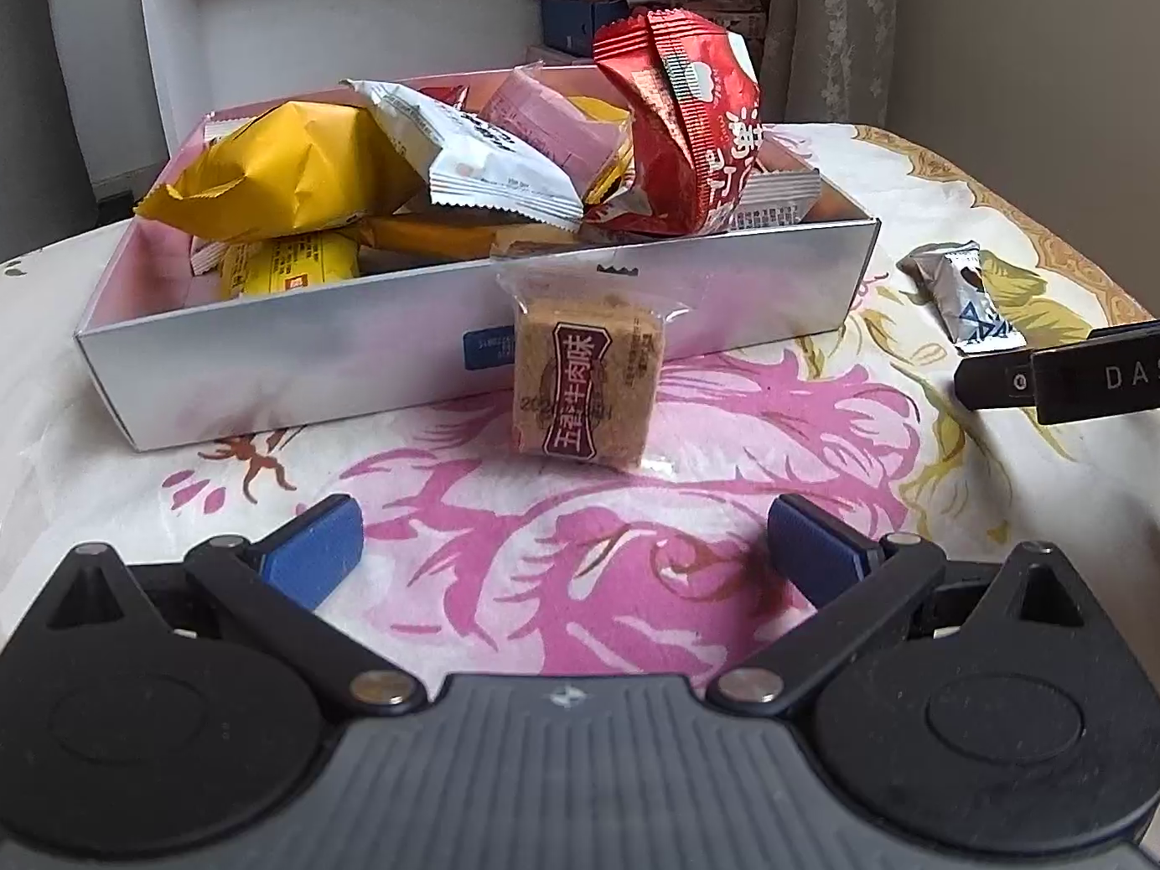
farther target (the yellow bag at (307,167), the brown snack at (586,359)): yellow bag
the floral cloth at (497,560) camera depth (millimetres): 142
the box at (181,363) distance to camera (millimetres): 143
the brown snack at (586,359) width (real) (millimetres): 34
